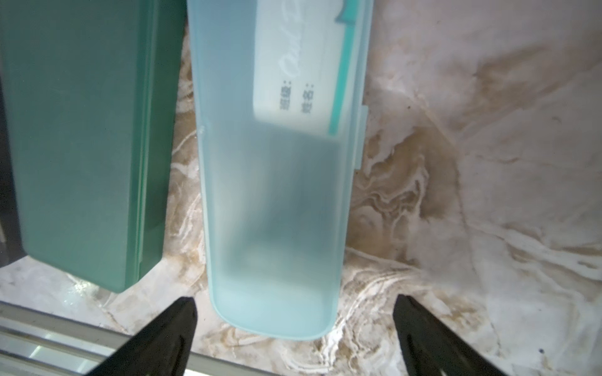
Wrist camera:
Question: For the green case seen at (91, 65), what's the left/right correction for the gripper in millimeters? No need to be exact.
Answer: 87 mm left.

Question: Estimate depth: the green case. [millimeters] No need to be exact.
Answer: 88 mm.

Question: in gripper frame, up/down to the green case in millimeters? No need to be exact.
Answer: 91 mm up.

